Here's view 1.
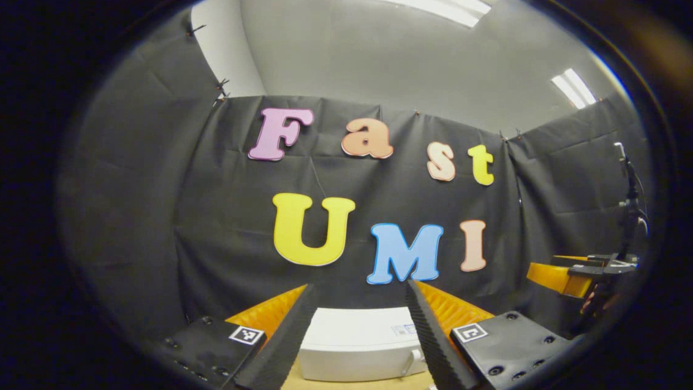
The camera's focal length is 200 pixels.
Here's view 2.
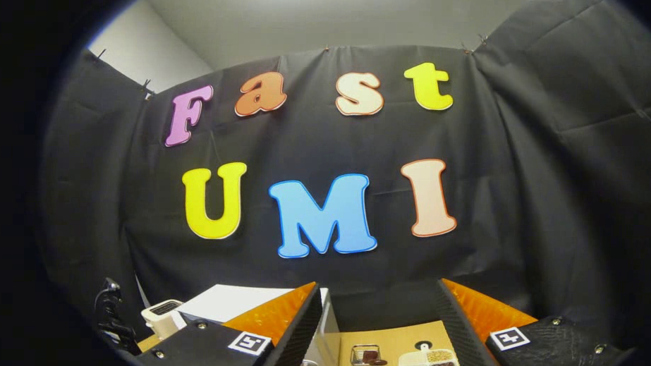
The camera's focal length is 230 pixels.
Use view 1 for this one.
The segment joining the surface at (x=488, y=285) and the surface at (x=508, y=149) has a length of 1.07 m.
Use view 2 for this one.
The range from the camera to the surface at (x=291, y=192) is 0.80 m.
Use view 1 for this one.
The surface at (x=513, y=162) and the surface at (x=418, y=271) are 1.09 m apart.
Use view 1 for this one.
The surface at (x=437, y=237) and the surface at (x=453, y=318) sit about 0.87 m from each other.
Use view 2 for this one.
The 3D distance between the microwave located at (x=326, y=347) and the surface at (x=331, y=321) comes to 0.14 m.
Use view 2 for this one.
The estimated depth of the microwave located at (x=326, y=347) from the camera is 0.42 m.
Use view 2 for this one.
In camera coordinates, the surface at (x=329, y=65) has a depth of 0.88 m.
